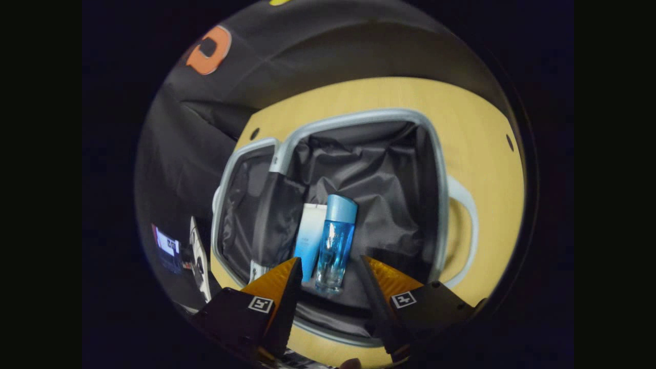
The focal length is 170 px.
the point at [427, 89] depth (from camera) (cm) = 25.0
the point at [442, 100] z-depth (cm) = 23.2
the point at [249, 292] depth estimate (cm) = 8.3
